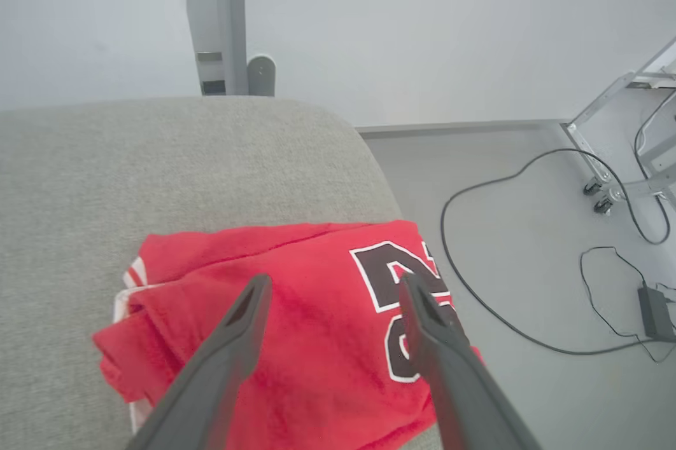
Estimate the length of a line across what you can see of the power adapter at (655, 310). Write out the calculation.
True size ≈ 12.1 cm
Edges: (650, 288), (663, 341)
Size in pixels = √((663 - 650)² + (341 - 288)²) = 55 px
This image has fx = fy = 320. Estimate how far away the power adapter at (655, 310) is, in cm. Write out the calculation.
Depth = focal length · true size / size in pixels = 320 · 12.1 / 55 = 70.4 cm
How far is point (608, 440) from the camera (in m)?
0.549
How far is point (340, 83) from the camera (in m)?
0.581
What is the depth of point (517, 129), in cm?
92.0
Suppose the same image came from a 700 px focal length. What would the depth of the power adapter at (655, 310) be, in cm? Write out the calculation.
Depth = focal length · true size / size in pixels = 700 · 12.1 / 55 = 154.0 cm
